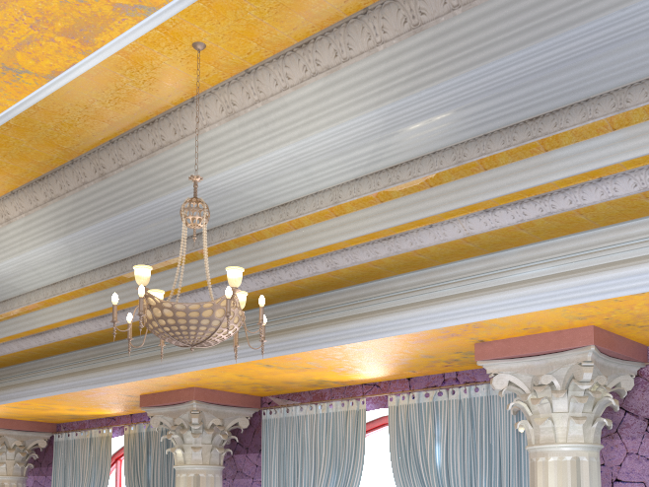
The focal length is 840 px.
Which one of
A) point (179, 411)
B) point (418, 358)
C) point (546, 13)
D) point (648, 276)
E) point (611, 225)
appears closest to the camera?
point (546, 13)

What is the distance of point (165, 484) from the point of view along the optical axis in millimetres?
10995

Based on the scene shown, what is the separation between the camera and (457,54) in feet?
17.8

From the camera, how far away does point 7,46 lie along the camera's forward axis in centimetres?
282

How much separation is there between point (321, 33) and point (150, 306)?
6.98 feet

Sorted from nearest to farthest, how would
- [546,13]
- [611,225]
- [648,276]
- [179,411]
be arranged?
[546,13] < [648,276] < [611,225] < [179,411]

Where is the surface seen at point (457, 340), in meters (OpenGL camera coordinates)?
(1.11, -0.81, -7.04)

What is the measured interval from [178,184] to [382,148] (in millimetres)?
1878

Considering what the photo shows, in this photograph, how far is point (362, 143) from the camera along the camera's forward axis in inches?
248

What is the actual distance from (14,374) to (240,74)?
22.3 feet

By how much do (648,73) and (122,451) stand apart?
32.7 ft

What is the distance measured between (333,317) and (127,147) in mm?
2238

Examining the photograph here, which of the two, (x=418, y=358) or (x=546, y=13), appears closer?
(x=546, y=13)

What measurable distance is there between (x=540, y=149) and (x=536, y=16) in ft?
2.76

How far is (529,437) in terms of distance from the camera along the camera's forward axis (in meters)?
6.92

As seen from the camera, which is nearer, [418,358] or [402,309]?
[402,309]

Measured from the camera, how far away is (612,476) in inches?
280

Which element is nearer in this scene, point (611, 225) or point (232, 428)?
point (611, 225)

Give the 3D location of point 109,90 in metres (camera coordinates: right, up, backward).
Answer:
(-1.61, 1.11, -6.67)

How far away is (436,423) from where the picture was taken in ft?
27.5

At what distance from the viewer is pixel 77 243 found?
27.9ft

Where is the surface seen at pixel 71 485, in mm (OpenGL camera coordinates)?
(-3898, -3670, -12487)

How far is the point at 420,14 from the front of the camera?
18.0 ft
